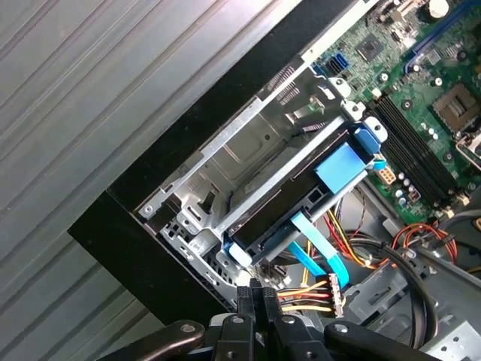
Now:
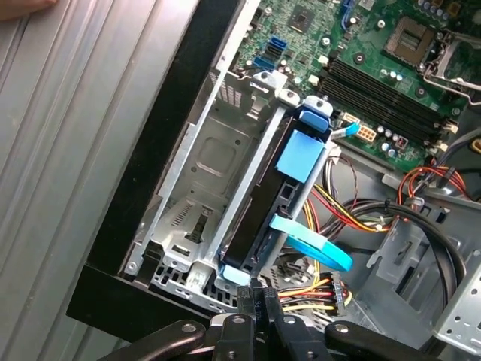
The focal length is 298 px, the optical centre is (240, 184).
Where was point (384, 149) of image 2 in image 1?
[397, 195]
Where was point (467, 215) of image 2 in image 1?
[452, 281]
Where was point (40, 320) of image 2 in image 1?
[9, 233]
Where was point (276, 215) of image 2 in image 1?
[300, 213]
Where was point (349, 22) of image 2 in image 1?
[412, 68]
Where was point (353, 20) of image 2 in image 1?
[416, 68]
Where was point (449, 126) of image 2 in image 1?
[461, 197]
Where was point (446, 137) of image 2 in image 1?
[456, 205]
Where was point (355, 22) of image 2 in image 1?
[417, 71]
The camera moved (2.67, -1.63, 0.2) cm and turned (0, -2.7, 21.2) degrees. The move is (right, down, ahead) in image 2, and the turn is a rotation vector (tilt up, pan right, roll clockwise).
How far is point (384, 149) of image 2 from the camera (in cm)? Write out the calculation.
Match in image 1: (397, 195)
Lens distortion: small
Corrected for the turn = (397, 195) rotated by (0, 2.7, -21.2) degrees = (408, 134)
Disparity in x = 408 - 384 = 24 px
Pixels from centre = 408 - 240 = 168 px
Depth = (focal length * move right - pixels from centre * move ahead) / disparity = (298 * 2.67 - 168 * 0.2) / 24 = (795.66 - 33.6) / 24 = 762.06 / 24 = 31.8 cm
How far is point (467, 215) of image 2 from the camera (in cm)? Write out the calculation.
Match in image 1: (452, 281)
Lens distortion: small
Corrected for the turn = (452, 281) rotated by (0, 2.7, -21.2) degrees = (496, 196)
Disparity in x = 496 - 467 = 29 px
Pixels from centre = 496 - 240 = 256 px
Depth = (focal length * move right - pixels from centre * move ahead) / disparity = (298 * 2.67 - 256 * 0.2) / 29 = (795.66 - 51.2) / 29 = 744.46 / 29 = 25.7 cm
